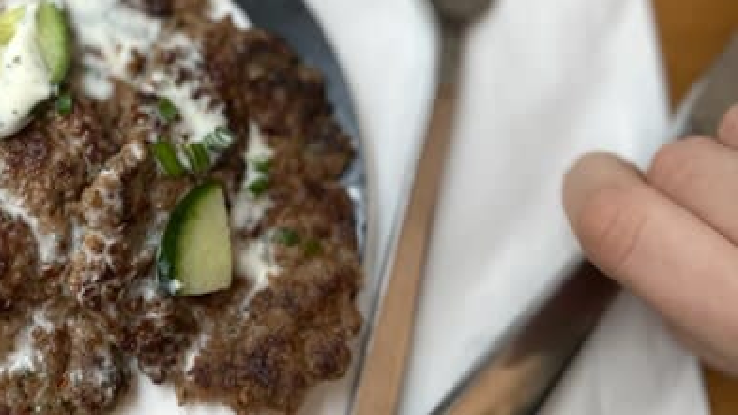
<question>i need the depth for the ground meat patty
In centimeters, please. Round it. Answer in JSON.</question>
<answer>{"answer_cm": 38}</answer>
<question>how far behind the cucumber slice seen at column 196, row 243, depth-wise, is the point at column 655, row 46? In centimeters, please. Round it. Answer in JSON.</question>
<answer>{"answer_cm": 7}</answer>
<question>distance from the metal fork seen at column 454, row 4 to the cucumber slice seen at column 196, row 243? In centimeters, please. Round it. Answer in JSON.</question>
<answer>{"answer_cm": 10}</answer>
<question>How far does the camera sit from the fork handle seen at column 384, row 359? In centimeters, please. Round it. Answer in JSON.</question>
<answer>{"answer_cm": 40}</answer>
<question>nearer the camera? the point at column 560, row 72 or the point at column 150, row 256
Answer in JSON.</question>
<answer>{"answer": "point at column 150, row 256"}</answer>
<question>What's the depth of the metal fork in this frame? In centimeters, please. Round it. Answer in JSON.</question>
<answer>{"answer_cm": 44}</answer>
